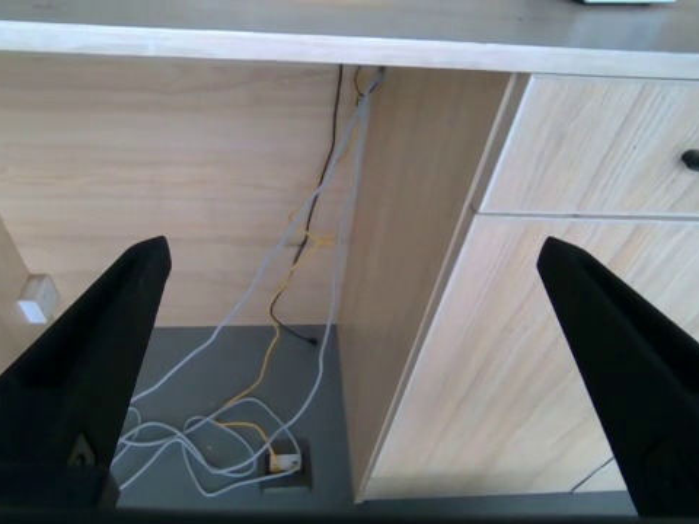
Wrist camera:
| point [538, 367] depth (metres) | 0.632 |
| direct distance point [220, 265]–point [440, 172] (metres) | 0.722 |
| lens-to-point [440, 172] distance (metres) | 0.503 |
| closest to lens, point [318, 280] or point [559, 402] | point [559, 402] |
